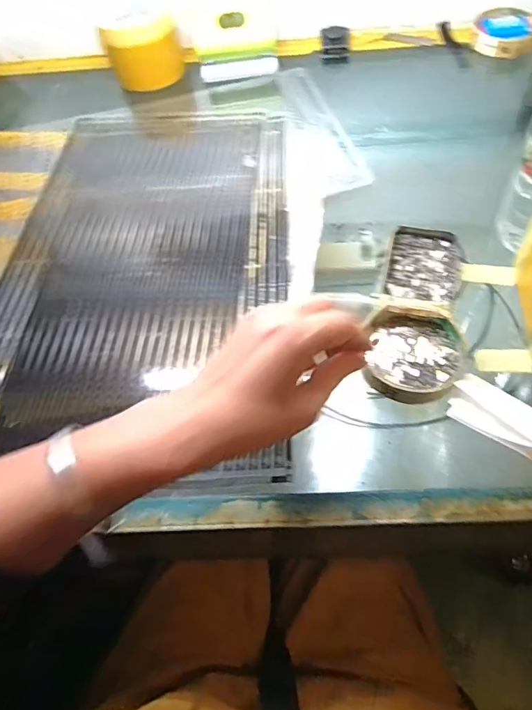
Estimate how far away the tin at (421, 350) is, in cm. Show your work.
Endpoints: (365, 355), (466, 355)
Physical size ≈ 8.0 cm
Size in the image = 466 - 365 = 101 px
Focal length ≈ 460 px
Depth = focal length * physical size / size in the image = 460 * 8.0 / 101 = 36.4 cm
